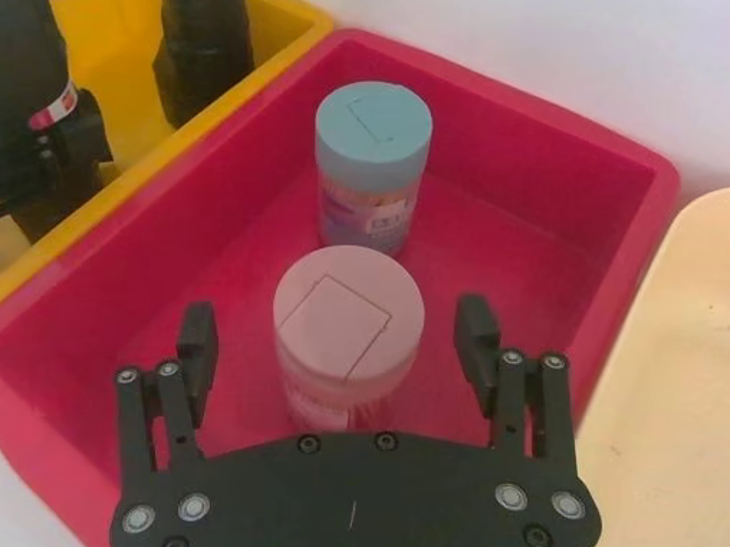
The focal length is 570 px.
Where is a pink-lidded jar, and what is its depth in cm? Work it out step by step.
Location: (347, 340)
Edges: (275, 337), (421, 337)
Apparent span = 421 − 275 = 146 px
Physical span ≈ 4.5 cm
Distance = focal length × physical span / apparent span = 570 × 4.5 / 146 = 17.6 cm
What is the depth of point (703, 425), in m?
0.237
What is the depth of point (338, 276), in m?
0.188
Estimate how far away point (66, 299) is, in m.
0.212
